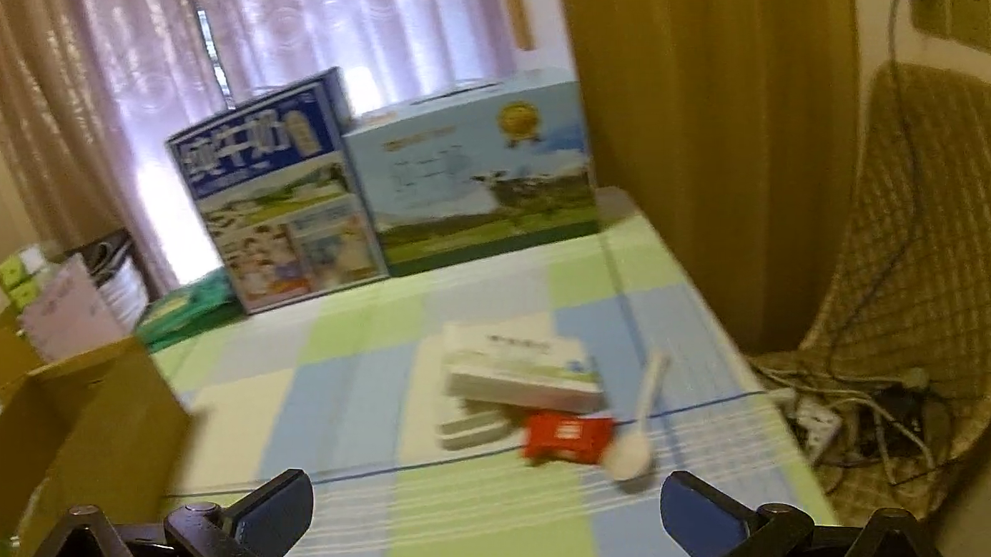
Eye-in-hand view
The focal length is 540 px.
less depth (the cushioned chair vs the flat white case): The flat white case.
the white plastic spoon depth: 16.1 inches.
further back: the open cardboard box or the white-green carton: The open cardboard box.
